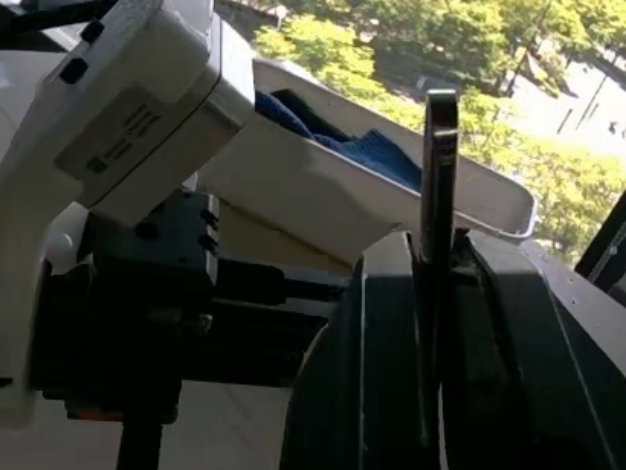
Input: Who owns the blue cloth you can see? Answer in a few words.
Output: Can't tell from the photo.
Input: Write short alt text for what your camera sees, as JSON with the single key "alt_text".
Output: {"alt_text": "A robot's wrist view of white and black equipment beside a pale bin holding blue cloth, with sunlit trees outside"}
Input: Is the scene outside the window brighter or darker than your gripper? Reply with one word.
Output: Brighter
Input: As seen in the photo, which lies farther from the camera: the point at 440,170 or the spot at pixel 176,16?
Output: The spot at pixel 176,16
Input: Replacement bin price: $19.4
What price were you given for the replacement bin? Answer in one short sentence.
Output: The replacement bin costs $19.4.
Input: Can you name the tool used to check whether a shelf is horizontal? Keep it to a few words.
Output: A spirit level
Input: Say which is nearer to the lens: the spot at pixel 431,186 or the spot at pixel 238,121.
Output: The spot at pixel 431,186
